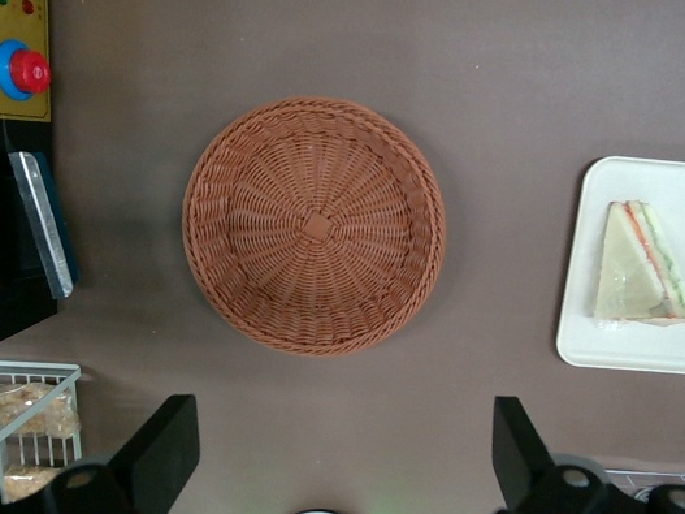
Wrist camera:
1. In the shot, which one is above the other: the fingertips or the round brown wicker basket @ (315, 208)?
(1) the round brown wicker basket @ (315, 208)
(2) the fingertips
(1)
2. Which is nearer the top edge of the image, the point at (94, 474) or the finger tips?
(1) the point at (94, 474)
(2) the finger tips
(2)
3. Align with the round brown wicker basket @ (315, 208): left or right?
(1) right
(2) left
(2)
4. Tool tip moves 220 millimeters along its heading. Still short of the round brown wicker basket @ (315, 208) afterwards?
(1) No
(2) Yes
(2)
